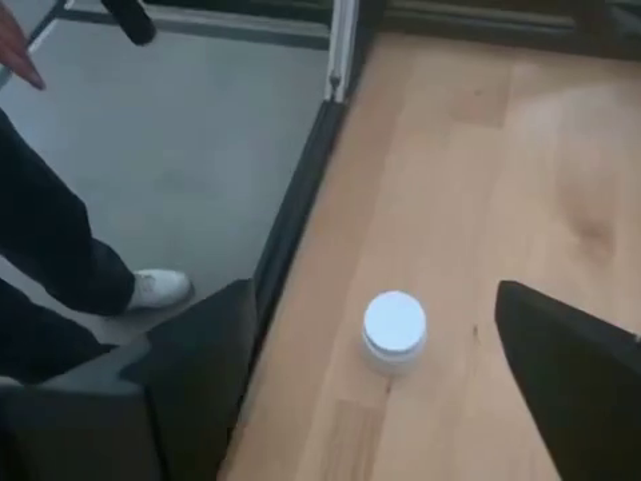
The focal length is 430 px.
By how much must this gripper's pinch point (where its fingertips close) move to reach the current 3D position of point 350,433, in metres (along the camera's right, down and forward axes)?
(0.006, 0.109, 0.176)

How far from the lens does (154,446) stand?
0.203 feet

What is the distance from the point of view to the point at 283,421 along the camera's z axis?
11.53 inches

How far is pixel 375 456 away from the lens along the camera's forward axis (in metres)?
0.276

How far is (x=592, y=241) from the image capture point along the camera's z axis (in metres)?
0.322

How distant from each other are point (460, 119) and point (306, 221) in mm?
170

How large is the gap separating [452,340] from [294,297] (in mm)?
120

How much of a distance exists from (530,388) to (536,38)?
1.401 feet

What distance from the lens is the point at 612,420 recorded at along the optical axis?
66 mm

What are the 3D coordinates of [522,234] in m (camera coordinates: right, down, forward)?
(0.158, -0.005, 0.332)

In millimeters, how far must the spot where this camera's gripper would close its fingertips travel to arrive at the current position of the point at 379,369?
205

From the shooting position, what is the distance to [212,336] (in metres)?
0.081

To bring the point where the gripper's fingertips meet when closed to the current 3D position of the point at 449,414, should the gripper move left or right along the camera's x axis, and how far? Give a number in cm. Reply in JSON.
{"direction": "right", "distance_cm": 7.1}

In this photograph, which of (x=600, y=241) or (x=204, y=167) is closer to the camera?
(x=600, y=241)

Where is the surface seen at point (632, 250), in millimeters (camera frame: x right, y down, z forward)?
(235, 8, 315)

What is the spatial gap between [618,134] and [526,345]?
0.364 meters

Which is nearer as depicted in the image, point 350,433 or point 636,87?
point 350,433

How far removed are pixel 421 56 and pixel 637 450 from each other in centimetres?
43.2

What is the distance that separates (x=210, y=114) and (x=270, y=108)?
0.152 metres

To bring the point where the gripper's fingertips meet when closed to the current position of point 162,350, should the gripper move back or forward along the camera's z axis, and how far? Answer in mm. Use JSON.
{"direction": "back", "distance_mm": 37}

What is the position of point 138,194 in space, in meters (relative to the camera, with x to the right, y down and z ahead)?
(-0.389, -0.099, 0.937)

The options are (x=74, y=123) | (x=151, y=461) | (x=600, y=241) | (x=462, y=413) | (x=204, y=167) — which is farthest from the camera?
(x=74, y=123)

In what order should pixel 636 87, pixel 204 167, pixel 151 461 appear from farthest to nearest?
pixel 204 167
pixel 636 87
pixel 151 461

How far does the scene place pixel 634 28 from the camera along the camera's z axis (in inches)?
15.03

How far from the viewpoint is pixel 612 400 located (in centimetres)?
6.6

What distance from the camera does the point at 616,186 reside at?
340 mm

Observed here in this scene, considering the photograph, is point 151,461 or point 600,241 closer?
point 151,461
